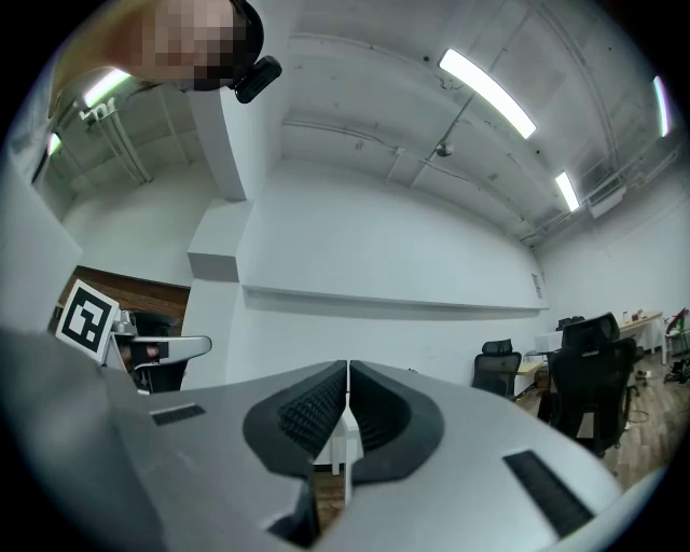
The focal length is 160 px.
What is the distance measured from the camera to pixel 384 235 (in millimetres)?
1556

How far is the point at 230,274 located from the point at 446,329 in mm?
2058

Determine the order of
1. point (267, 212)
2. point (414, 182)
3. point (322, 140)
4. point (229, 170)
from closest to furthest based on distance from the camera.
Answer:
point (229, 170) → point (267, 212) → point (322, 140) → point (414, 182)

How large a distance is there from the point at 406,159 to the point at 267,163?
1.571m

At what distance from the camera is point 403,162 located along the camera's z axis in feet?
5.511

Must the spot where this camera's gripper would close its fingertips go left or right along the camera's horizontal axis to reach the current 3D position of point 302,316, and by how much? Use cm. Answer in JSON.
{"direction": "left", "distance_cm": 34.5}

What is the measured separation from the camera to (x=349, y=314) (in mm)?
1357

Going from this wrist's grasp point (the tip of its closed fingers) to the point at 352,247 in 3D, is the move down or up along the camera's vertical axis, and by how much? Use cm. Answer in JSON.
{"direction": "up", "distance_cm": 33.3}

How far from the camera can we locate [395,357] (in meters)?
1.324

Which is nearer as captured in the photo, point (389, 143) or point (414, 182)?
point (389, 143)

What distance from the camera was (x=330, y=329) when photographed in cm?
127.9

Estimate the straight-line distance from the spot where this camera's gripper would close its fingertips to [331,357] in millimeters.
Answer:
1242

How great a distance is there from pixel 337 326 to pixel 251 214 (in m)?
1.137

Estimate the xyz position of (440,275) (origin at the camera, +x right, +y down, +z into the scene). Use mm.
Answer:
(977, -41, 1560)

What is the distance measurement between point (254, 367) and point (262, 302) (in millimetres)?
505

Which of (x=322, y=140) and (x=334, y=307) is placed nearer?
(x=334, y=307)

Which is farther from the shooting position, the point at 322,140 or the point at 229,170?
the point at 322,140

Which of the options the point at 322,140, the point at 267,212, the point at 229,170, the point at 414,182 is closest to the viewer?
the point at 229,170

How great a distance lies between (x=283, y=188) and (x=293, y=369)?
5.519 ft

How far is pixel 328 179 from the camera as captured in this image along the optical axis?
1681 mm

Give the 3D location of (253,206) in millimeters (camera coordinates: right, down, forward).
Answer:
(-746, -588, 1147)

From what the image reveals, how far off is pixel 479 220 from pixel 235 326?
142.25 inches

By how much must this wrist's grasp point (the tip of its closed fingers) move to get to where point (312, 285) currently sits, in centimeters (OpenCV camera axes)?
(-25.1, -0.9, 110.1)

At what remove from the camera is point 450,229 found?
6.250 ft

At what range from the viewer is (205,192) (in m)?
1.330

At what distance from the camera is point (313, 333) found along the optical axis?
1.236 m

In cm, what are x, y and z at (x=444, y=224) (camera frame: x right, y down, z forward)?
(129.3, -72.0, 190.1)
